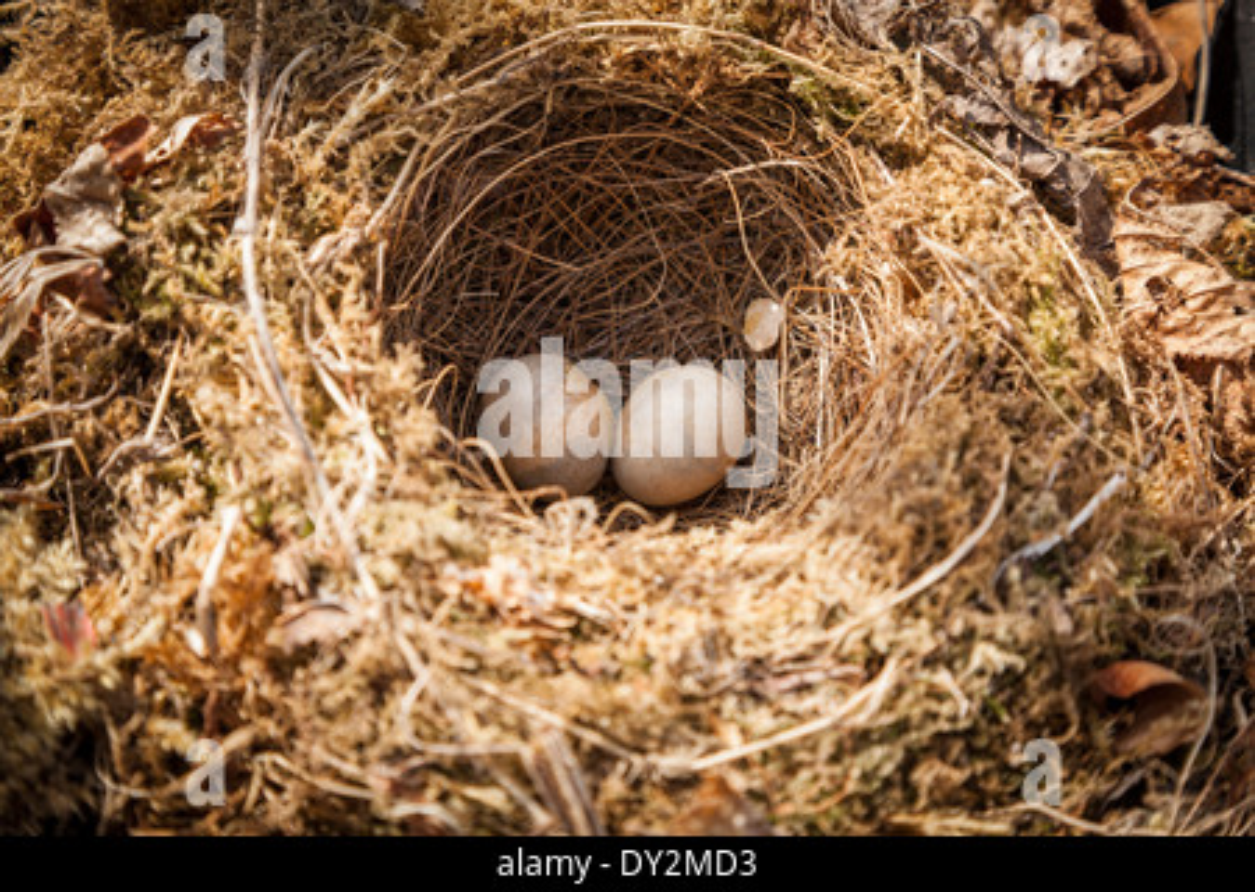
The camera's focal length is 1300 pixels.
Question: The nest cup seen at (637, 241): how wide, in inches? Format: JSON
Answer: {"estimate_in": 2.5}

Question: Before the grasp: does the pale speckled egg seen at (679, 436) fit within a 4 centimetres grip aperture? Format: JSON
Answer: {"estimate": true}

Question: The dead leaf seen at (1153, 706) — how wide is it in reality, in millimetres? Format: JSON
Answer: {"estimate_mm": 12}

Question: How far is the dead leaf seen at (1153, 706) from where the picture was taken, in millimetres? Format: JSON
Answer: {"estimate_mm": 139}

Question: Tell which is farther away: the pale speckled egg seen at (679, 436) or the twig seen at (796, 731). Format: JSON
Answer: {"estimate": "pale speckled egg"}

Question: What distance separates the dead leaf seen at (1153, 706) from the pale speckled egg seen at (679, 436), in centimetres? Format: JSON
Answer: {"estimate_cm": 6.5}

